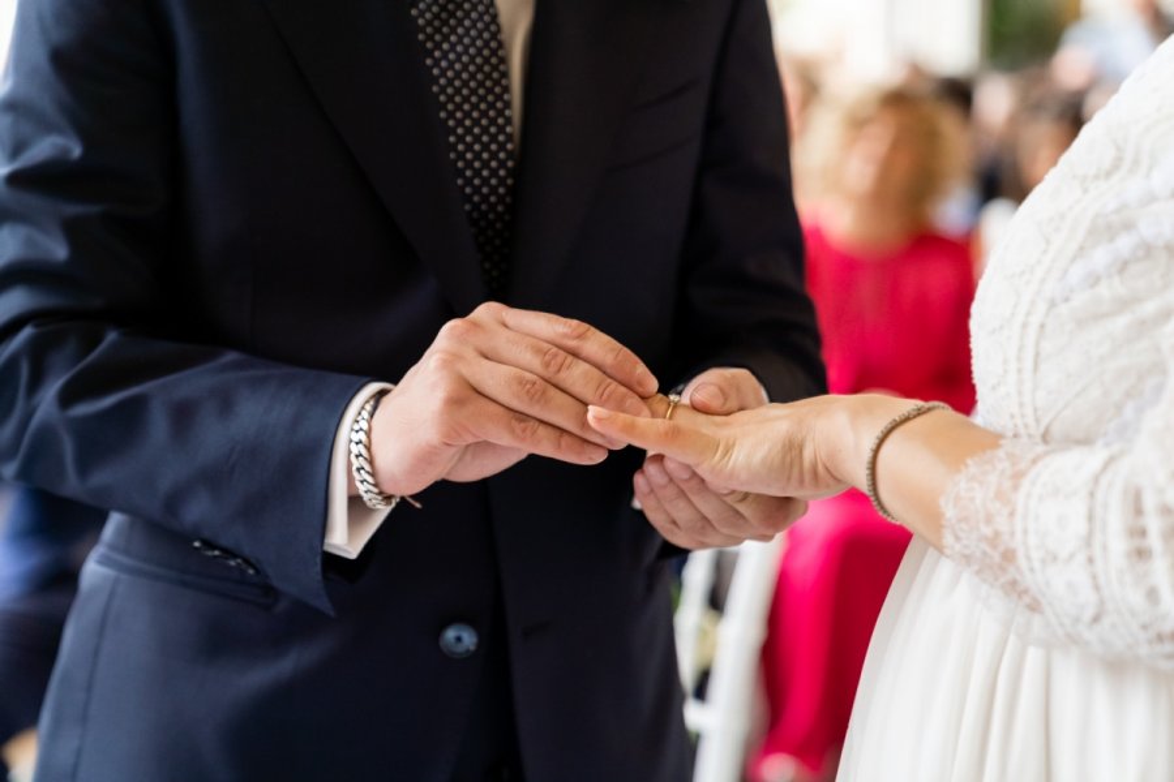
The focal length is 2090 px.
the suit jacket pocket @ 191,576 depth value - 1.32 m
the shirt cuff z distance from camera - 1.25 m
